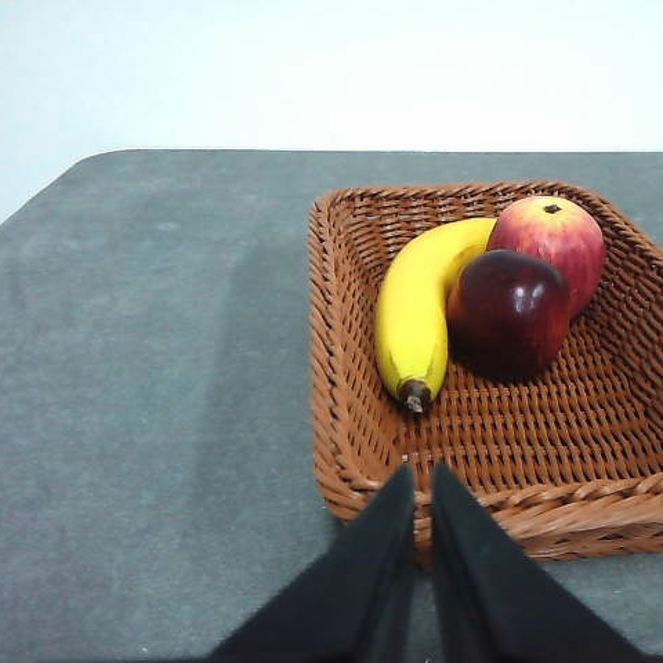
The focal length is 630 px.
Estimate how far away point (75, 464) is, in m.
0.28
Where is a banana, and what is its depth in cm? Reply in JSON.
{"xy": [420, 276], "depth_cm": 34.0}
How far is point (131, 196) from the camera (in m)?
0.57
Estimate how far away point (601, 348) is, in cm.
35.7
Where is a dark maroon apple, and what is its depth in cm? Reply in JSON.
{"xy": [510, 297], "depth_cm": 30.1}
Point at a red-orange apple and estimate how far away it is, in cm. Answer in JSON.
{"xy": [549, 228], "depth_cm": 34.4}
